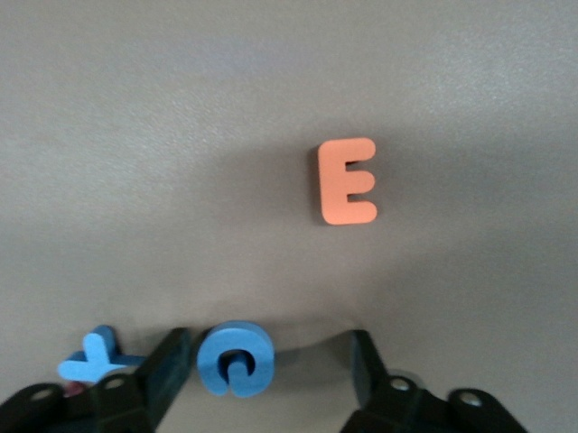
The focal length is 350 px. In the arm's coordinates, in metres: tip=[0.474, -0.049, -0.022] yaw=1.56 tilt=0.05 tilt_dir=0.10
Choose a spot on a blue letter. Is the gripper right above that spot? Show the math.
Blue letter: pixel (235, 359)
Where the gripper would land: (269, 352)
Offset right in the picture ≈ -0.013 m
Offset up in the picture ≈ 0.007 m
Picture right, in the arm's axes = (cos(yaw), sin(yaw)) = (cos(1.56), sin(1.56)) = (0.011, 1.000)
Picture up, in the arm's axes = (-sin(yaw), cos(yaw)) = (-1.000, 0.011)
Move = offset right × picture right + offset up × picture up = -0.013 × (0.011, 1.000) + 0.007 × (-1.000, 0.011) = (-0.007, -0.013) m
Goal = tip + move = (0.474, -0.049) + (-0.007, -0.013) = (0.467, -0.062) m
Distance to move = √((-0.007)² + (-0.013)²) = 0.015 m
Lined up (within 0.02 m)? 0.015 < 0.02, so yes
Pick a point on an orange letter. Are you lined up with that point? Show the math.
Orange letter: pixel (347, 180)
Where the gripper would land: (269, 352)
Offset right in the picture ≈ 0.032 m
Offset up in the picture ≈ 0.080 m
Picture right, in the arm's axes = (cos(yaw), sin(yaw)) = (cos(1.56), sin(1.56)) = (0.011, 1.000)
Picture up, in the arm's axes = (-sin(yaw), cos(yaw)) = (-1.000, 0.011)
Move = offset right × picture right + offset up × picture up = 0.032 × (0.011, 1.000) + 0.080 × (-1.000, 0.011) = (-0.080, 0.033) m
Goal = tip + move = (0.474, -0.049) + (-0.080, 0.033) = (0.394, -0.016) m
Distance to move = √((-0.080)² + 0.033²) = 0.087 m
Lined up (within 0.02 m)? 0.087 ≥ 0.02, so no
